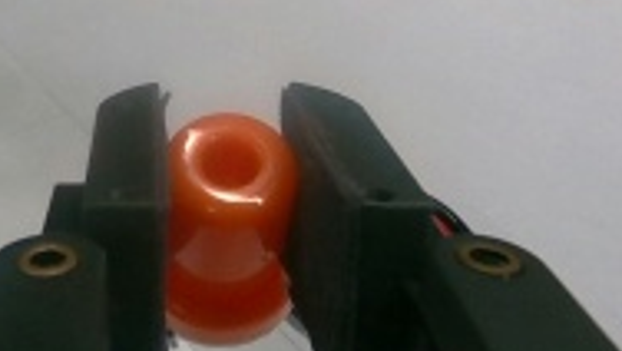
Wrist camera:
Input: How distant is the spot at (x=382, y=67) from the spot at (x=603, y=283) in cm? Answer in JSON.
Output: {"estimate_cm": 14.7}
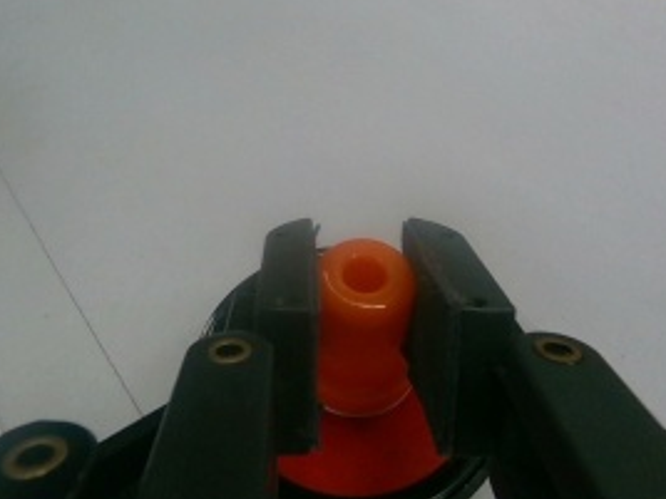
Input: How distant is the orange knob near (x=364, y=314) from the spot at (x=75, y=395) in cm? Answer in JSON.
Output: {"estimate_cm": 8.0}
